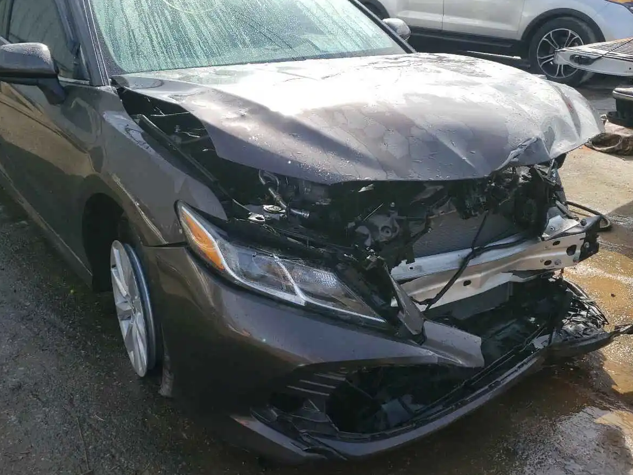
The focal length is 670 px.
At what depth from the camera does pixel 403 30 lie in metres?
3.94

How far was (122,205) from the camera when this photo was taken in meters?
2.46

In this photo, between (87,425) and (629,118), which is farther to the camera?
(629,118)

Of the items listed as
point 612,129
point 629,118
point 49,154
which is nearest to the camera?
point 49,154

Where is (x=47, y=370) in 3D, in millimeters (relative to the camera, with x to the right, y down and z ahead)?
(-1181, 584, 2910)

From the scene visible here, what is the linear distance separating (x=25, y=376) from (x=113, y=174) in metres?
1.04

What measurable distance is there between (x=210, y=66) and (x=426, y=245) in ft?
4.25

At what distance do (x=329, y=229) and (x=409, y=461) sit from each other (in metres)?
0.91

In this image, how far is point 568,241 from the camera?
264 cm

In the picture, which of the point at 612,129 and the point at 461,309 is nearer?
the point at 461,309

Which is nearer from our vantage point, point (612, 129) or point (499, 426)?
point (499, 426)

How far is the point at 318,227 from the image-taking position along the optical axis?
2.26 meters

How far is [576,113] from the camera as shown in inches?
107

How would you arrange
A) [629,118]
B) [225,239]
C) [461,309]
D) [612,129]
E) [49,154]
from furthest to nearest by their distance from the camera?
[612,129], [629,118], [49,154], [461,309], [225,239]

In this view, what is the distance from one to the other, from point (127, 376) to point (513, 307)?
164 cm

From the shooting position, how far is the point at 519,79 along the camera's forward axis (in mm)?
2941

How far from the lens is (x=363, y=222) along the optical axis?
226 centimetres

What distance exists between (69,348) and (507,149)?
211 centimetres

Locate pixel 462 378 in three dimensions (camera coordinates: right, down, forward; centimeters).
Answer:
(48, 46, 223)

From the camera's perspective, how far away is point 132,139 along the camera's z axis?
8.02 ft

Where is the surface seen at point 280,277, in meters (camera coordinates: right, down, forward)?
(-0.11, 0.12, 2.06)

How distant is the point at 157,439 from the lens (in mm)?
2523

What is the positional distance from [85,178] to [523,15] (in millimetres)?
7199
